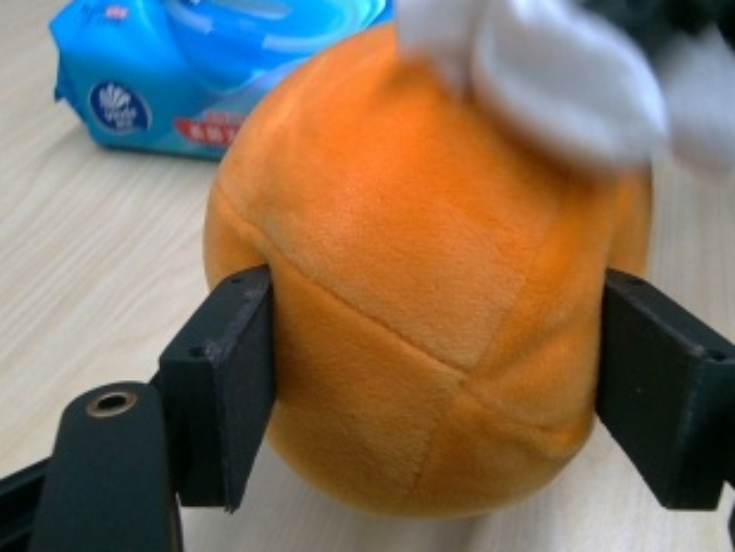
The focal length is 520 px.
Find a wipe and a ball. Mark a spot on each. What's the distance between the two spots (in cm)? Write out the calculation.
Wipe: at (569, 77), depth ≈ 6.5 cm
Ball: at (415, 255), depth ≈ 7.6 cm
Difference in the image plane ≈ 2.9 cm
Depth difference = 7.6 − 6.5 = 1.1 cm
Straight-line distance = √(difference in the image plane² + depth difference²) = √(2.9² + 1.1²) = 3.1 cm
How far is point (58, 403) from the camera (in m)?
0.19
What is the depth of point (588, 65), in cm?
6.2
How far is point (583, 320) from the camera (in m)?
0.08
